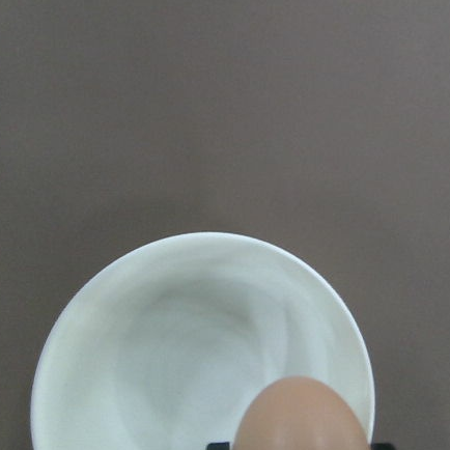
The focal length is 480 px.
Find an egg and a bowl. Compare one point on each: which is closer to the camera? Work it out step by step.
Egg: at (299, 418), depth ~ 15.9 cm
Bowl: at (142, 350), depth ~ 20.3 cm
Compare the depths: 15.9 < 20.3
Closer: egg
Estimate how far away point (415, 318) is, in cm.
21.9
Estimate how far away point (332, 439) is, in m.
0.15
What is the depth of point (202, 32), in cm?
23.4
